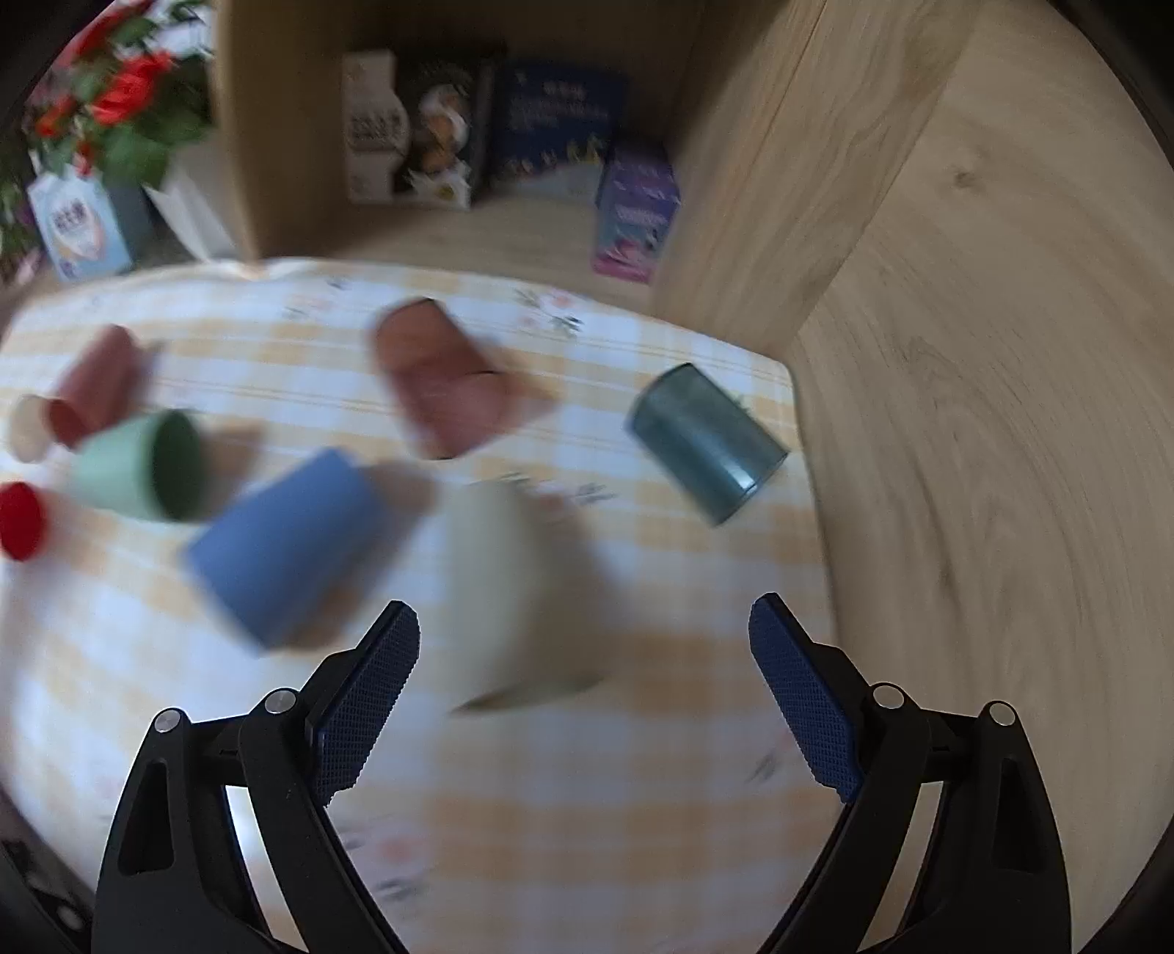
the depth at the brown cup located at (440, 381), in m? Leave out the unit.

0.241

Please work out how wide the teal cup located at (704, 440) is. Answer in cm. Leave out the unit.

6.8

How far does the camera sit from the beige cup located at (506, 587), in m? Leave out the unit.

0.191

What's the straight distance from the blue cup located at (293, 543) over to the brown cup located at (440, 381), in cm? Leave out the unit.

11.8

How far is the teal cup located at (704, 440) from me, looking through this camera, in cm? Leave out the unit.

27.5

